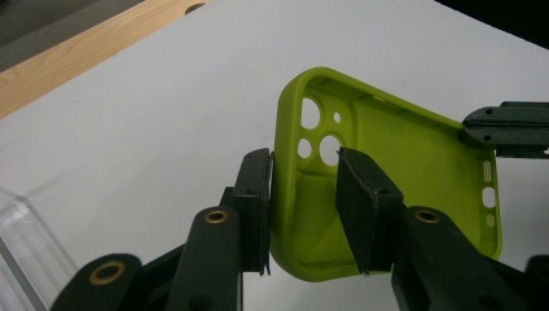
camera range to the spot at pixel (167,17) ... 41.1 cm.
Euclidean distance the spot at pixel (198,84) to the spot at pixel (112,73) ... 10.3 cm.
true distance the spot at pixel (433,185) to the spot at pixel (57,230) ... 29.1 cm.
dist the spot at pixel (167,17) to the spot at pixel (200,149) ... 24.9 cm.
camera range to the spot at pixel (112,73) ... 32.6 cm.
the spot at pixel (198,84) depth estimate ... 32.4 cm.
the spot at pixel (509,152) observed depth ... 14.9 cm.
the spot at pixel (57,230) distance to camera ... 24.0 cm.
